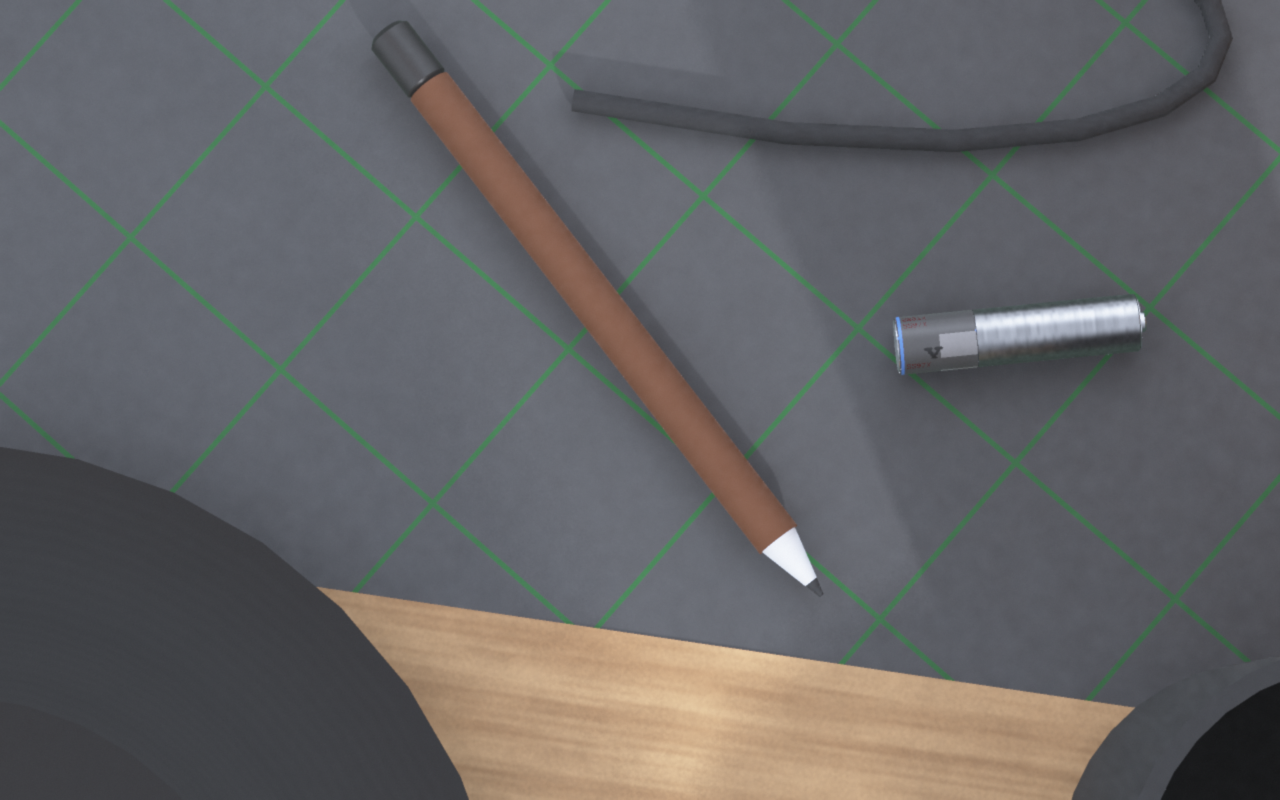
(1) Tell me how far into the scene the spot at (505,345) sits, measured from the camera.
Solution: Approx. 0.570 metres
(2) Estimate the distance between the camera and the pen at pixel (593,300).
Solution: Approx. 0.561 metres
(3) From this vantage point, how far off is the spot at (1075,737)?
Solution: Approx. 0.557 metres
